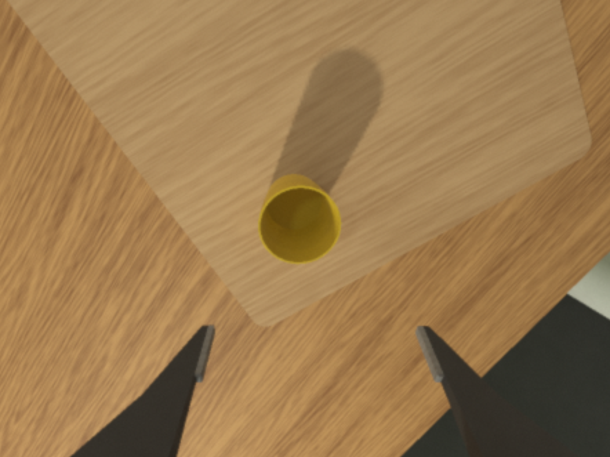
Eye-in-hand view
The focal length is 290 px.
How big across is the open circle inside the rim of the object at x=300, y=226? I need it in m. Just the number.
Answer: 0.05
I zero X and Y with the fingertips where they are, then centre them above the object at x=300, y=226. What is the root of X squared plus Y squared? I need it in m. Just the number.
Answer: 0.02
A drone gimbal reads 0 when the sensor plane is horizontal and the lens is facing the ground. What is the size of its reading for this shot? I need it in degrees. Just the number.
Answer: 23
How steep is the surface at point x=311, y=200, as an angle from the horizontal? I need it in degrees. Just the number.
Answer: 0
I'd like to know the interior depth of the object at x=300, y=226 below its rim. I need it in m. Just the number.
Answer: 0.05
